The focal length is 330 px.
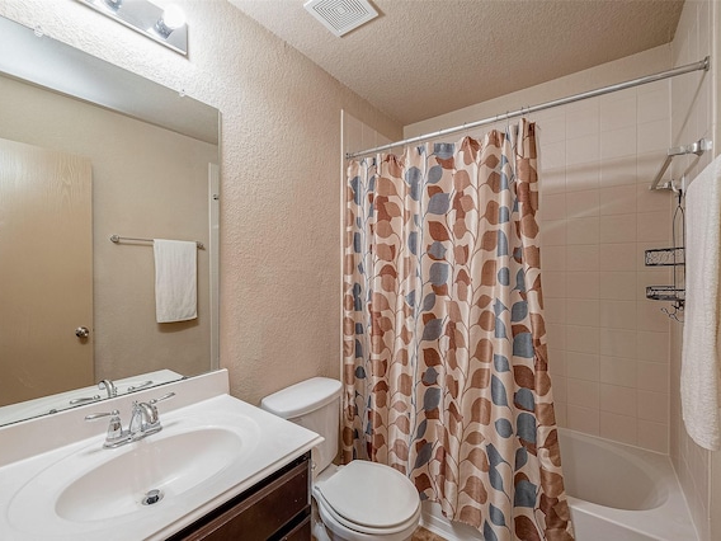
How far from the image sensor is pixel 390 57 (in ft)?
5.79

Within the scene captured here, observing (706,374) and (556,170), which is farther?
(556,170)

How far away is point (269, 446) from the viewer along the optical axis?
96 cm

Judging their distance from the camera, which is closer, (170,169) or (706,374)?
(706,374)

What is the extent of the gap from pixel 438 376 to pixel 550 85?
1.87m

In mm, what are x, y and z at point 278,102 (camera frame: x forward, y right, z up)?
(1590, -405, 821)

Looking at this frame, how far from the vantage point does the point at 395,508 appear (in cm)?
128

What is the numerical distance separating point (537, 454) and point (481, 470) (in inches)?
10.0

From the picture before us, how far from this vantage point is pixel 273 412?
138 cm

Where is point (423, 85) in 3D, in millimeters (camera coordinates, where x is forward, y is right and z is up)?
(2042, 380, 1136)

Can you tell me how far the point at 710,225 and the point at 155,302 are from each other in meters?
1.60

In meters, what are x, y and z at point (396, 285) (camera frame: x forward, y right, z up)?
(1.80, 0.19, -0.08)

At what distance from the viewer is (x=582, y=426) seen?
78.7 inches

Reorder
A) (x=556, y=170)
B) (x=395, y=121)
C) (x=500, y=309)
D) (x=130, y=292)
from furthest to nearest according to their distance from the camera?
(x=395, y=121) → (x=556, y=170) → (x=500, y=309) → (x=130, y=292)

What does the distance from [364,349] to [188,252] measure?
1113 millimetres

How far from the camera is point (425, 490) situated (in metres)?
1.68

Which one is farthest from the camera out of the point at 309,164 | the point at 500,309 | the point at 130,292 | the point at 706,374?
the point at 309,164

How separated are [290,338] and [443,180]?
3.56 ft

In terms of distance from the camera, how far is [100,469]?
85 centimetres

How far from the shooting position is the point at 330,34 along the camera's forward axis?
62.5 inches

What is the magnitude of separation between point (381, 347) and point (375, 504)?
2.38 ft

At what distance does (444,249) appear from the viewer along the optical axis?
1.61 m

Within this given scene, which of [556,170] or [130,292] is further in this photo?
[556,170]
